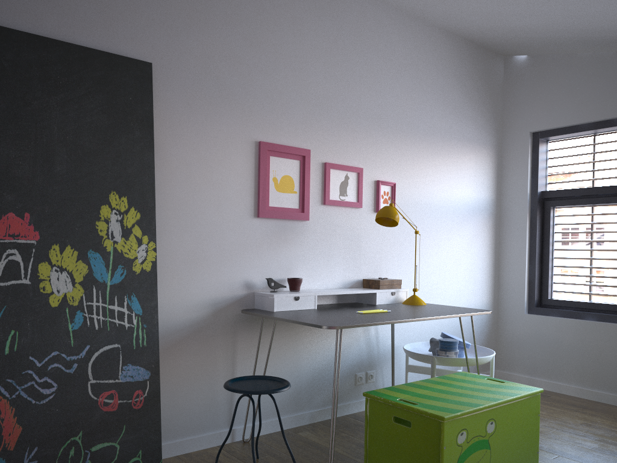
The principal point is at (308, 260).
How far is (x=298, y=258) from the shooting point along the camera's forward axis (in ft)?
10.8

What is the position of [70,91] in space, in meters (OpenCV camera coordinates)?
(-1.07, -0.76, 2.40)

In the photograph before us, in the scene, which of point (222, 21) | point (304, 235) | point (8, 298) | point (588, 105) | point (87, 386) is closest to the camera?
point (8, 298)

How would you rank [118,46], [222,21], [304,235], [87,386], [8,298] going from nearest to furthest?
1. [8,298]
2. [87,386]
3. [118,46]
4. [222,21]
5. [304,235]

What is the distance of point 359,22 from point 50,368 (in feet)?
9.27

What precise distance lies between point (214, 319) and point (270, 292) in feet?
1.18

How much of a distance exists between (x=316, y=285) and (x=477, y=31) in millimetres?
2339

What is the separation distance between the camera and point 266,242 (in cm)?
315

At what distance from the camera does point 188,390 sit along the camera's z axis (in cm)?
286

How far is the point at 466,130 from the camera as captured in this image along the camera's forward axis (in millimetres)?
4340

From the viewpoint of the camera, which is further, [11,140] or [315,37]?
[315,37]

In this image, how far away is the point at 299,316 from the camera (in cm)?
277

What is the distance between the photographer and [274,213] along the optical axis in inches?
124

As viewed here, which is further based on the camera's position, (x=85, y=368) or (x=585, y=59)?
(x=585, y=59)

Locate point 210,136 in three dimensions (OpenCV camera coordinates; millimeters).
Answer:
(-532, -675, 2900)

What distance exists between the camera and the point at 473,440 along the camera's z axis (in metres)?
2.34

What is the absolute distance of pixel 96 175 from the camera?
244cm

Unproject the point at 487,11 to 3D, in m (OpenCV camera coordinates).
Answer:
(1.18, -1.64, 3.52)

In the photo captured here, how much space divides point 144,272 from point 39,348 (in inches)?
22.0

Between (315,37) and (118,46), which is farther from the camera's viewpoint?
(315,37)

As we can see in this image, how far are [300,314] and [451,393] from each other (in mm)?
859

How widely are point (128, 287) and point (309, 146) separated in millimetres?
1456

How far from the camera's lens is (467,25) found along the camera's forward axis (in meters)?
3.90
